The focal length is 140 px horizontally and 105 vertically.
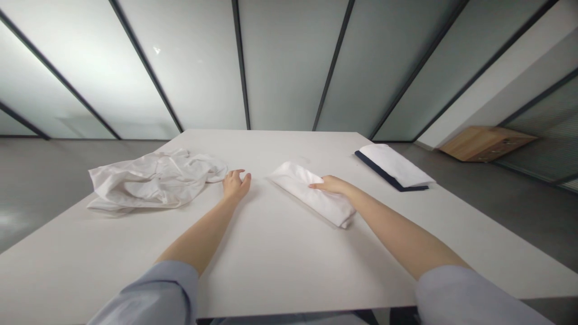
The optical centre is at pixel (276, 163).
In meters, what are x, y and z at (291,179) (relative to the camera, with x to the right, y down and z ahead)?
(0.053, 0.073, 0.482)

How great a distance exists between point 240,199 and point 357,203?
0.312 m

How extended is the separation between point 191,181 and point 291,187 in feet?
1.109

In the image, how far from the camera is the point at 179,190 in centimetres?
43.0

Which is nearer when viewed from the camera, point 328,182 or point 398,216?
point 398,216

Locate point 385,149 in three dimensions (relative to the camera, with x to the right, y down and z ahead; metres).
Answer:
(0.484, -0.085, 0.626)

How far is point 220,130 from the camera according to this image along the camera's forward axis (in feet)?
2.838

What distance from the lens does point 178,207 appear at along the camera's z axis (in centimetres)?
40.8

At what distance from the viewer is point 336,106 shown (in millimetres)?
1946

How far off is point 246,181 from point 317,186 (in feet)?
0.725

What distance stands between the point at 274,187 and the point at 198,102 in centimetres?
200.9

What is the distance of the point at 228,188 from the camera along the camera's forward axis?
1.366ft

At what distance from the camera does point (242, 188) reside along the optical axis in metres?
0.412

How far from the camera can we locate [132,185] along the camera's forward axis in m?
0.389

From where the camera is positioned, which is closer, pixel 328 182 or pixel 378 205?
pixel 378 205

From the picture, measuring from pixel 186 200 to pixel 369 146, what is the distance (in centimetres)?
78.5

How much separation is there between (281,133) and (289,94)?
4.223 feet

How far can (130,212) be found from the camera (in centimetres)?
39.2

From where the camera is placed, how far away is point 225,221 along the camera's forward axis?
1.155 feet

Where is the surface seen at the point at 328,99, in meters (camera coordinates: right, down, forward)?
(0.680, -1.127, 1.855)
